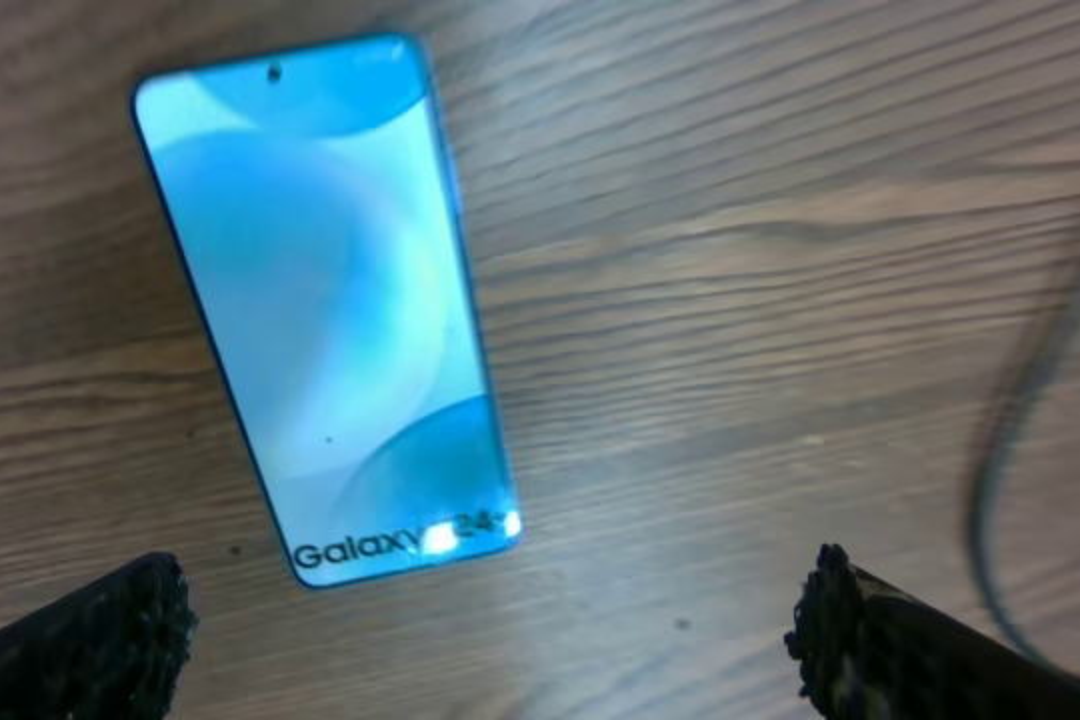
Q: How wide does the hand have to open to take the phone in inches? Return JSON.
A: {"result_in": 2.9}
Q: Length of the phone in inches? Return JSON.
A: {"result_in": 6.1}
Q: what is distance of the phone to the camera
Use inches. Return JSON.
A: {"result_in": 6.4}
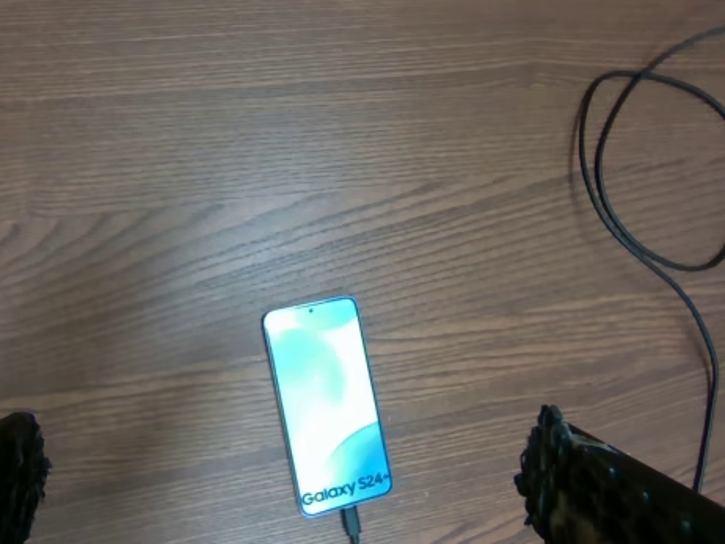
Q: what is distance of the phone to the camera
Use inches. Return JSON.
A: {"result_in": 15.4}
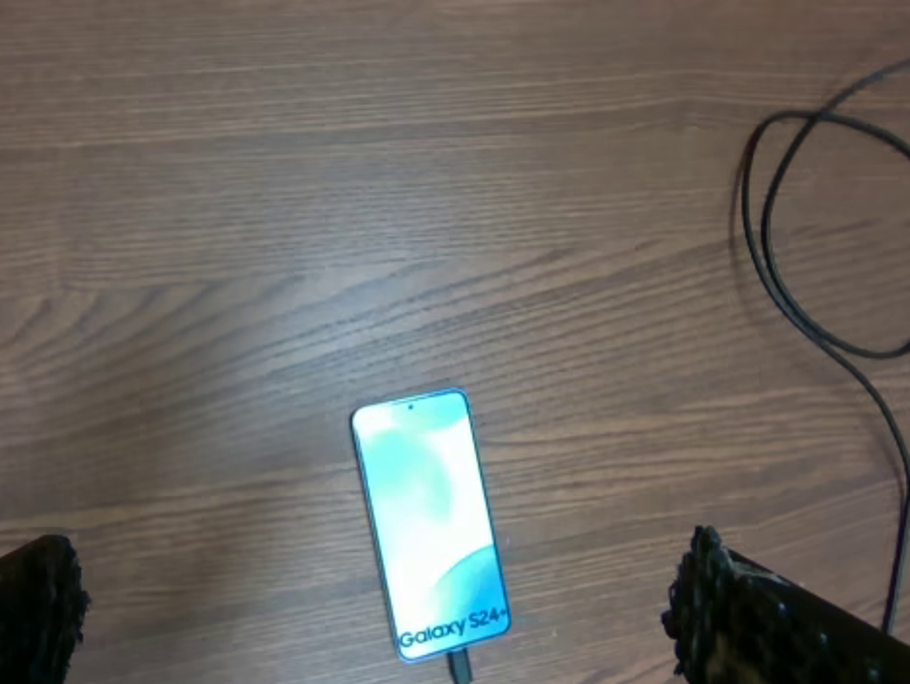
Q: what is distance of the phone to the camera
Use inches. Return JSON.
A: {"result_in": 15.4}
